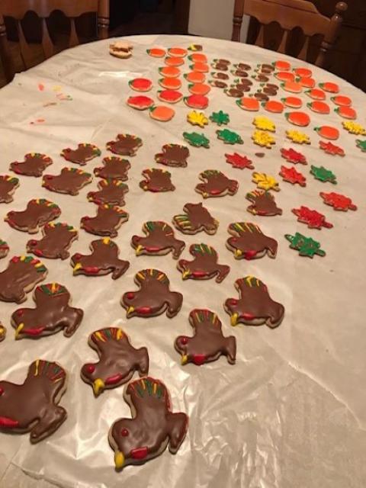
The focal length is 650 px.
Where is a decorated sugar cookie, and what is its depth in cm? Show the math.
Pixel: (47, 314)
Edge pixels: (14, 327), (78, 308)
Apparent size = sqrt((78 - 14)**2 + (327 - 308)**2) = 67 px
True size ~ 7.4 cm
Depth = focal length * true size / apparent size = 650 * 7.4 / 67 = 71.8 cm
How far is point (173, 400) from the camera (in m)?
0.666
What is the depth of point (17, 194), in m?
0.867
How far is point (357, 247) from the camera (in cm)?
87.2
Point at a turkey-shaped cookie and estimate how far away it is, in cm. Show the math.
Pixel: (146, 425)
Edge pixels: (118, 470), (164, 384)
Apparent size = sqrt((164 - 118)**2 + (470 - 384)**2) = 98 px
True size ~ 9.5 cm
Depth = focal length * true size / apparent size = 650 * 9.5 / 98 = 63.0 cm
